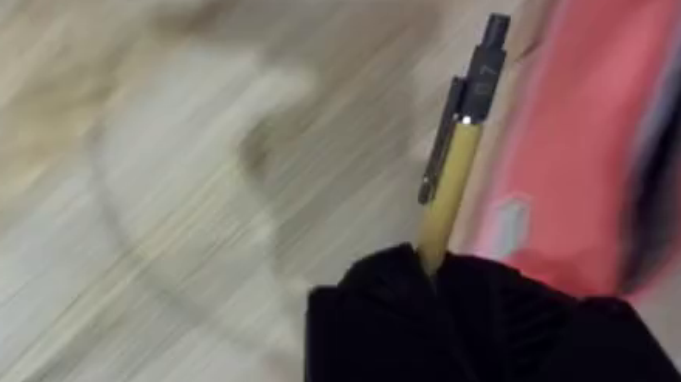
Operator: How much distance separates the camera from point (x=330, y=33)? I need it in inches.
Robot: 13.5 inches.
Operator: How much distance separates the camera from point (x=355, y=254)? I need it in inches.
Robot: 14.3 inches.
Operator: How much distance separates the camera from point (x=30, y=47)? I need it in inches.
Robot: 13.0 inches.
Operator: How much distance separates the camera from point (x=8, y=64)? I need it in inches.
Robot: 13.0 inches.
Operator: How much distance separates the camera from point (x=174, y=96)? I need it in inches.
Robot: 13.5 inches.
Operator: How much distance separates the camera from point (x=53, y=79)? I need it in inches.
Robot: 13.2 inches.
